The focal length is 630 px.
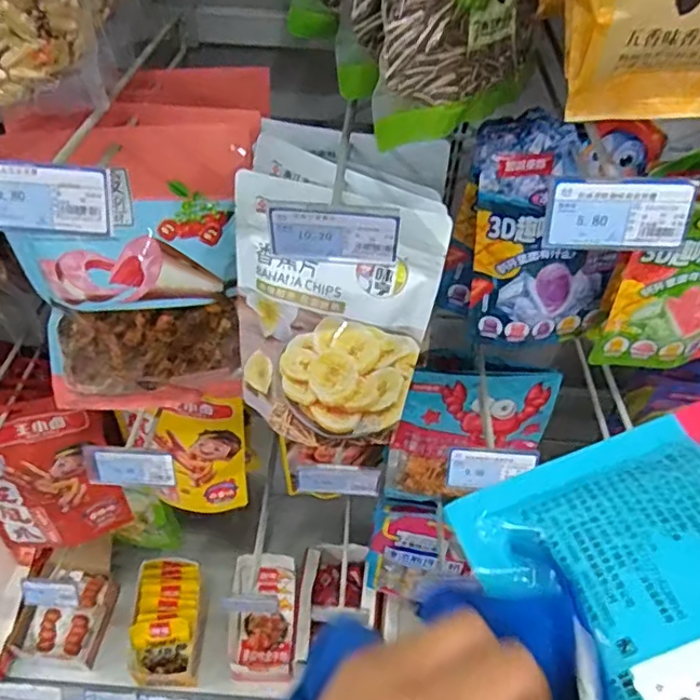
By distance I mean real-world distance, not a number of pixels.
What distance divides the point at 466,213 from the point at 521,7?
0.159 meters

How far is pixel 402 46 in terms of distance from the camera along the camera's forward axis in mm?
353

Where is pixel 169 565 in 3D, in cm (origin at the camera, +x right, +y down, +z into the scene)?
(-33.0, 39.3, 115.1)

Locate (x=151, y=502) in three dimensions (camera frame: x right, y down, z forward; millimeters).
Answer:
(-367, 283, 1166)

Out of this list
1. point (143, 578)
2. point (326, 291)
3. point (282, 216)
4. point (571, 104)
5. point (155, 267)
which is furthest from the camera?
point (143, 578)

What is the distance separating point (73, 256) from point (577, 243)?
1.300 ft

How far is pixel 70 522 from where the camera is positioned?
0.822 m

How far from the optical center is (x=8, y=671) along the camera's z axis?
1.150m

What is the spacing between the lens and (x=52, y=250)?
1.739 ft

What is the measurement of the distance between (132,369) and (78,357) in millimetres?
51

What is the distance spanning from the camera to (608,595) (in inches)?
10.36

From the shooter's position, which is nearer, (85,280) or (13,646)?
(85,280)

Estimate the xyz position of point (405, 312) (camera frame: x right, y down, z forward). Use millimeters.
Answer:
(43, -29, 486)

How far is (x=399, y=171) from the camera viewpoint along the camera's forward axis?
0.518 metres

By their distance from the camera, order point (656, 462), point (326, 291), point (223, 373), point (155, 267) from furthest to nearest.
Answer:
point (223, 373)
point (155, 267)
point (326, 291)
point (656, 462)

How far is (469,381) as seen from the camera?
0.698m

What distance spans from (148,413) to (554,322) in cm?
43.5

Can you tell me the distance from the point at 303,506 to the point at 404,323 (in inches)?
37.77

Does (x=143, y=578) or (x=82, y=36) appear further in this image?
(x=143, y=578)

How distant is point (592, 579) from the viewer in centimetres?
26.8

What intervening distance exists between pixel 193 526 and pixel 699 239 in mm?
1182

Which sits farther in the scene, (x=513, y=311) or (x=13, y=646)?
(x=13, y=646)

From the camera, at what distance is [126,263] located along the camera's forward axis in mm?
532
